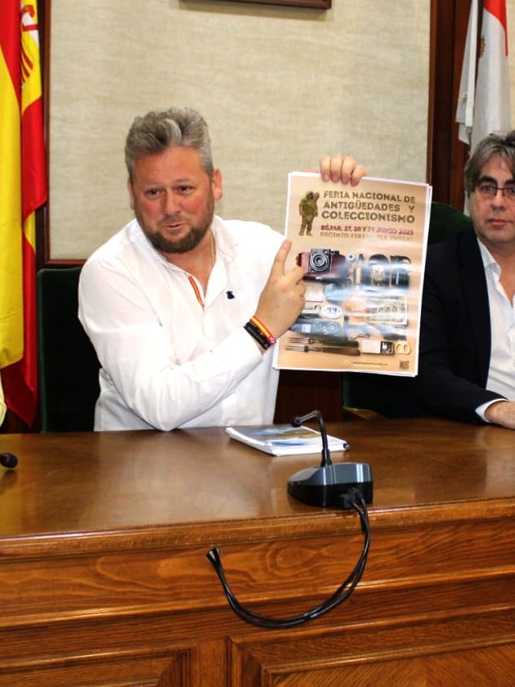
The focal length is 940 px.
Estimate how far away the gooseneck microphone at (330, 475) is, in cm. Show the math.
Edges: (317, 410), (317, 507)
True span across the view ≈ 15.2 cm
Span in the image = 507 − 410 = 97 px
Depth = focal length × true span / span in the image = 940 × 15.2 / 97 = 147.3 cm
